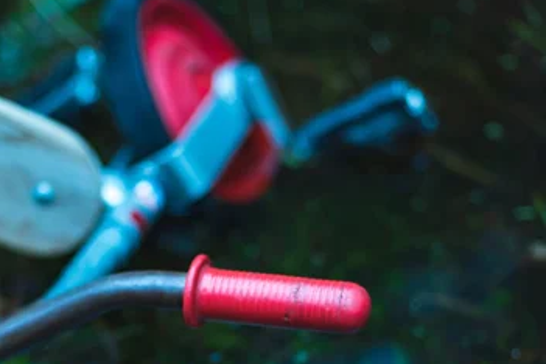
3D dist the red handlebar grip located at x=273, y=299 to the red wheel located at x=178, y=77 (centimetres): 32
nearer item, the red wheel vs the red handlebar grip: red handlebar grip
longest extent of the red handlebar grip (centimetres): 9
